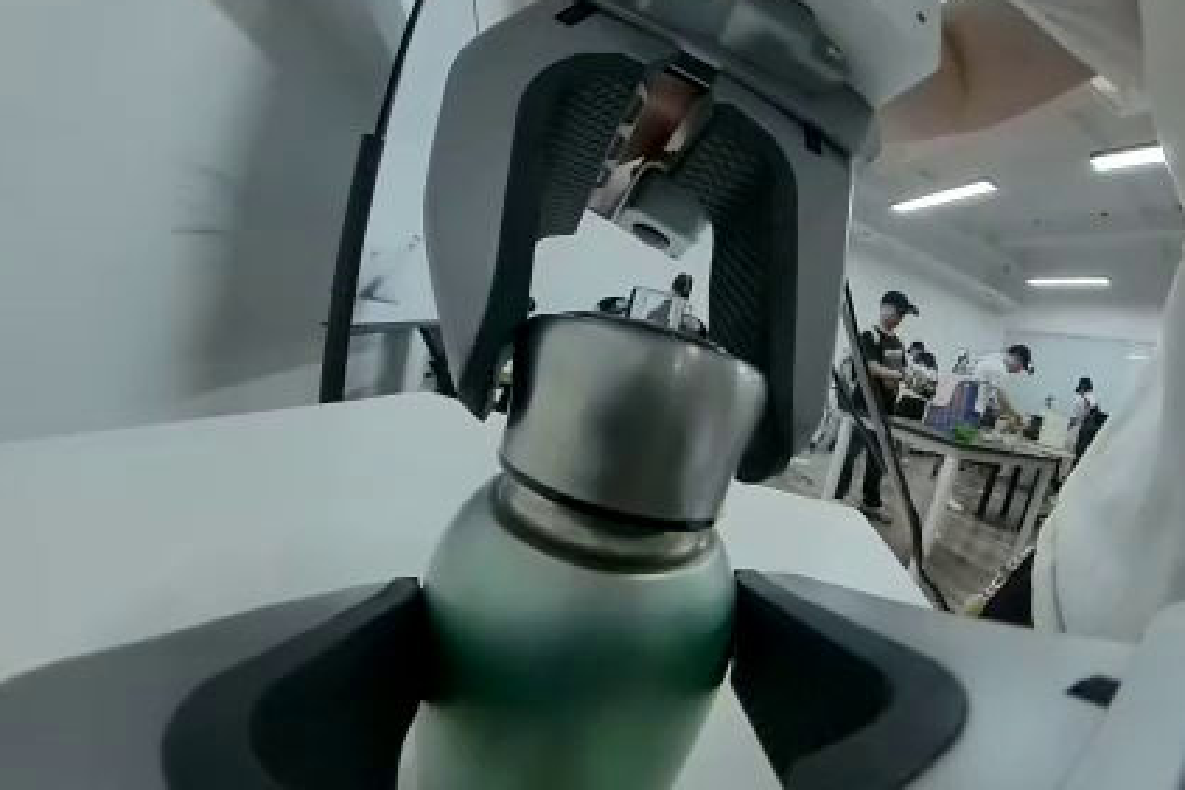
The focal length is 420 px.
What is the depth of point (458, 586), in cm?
8.3
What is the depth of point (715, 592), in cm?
8.6
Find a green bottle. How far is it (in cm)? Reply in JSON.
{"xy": [561, 631], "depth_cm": 7.3}
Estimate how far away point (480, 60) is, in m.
0.089
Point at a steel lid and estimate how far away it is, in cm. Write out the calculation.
Position in the image: (623, 407)
Endpoints: (611, 514), (653, 326)
Size in pixels = √((653 − 611)² + (514 − 326)²) = 193 px
Real size ≈ 3.7 cm
Distance = focal length × real size ÷ size in pixels = 420 × 3.7 ÷ 193 = 8.1 cm
